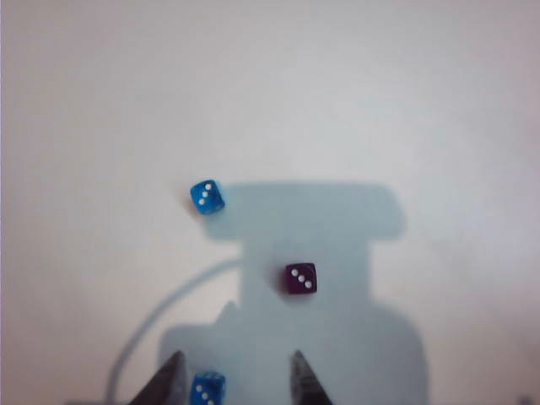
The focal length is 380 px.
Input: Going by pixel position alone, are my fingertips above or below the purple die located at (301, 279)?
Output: The fingertips appear below the purple die located at (301, 279) in the frame.
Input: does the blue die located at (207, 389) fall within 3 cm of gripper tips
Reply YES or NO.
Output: NO
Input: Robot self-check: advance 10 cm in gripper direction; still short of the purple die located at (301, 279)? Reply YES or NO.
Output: NO
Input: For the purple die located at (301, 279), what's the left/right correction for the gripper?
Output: Looks like 2 cm to the right.
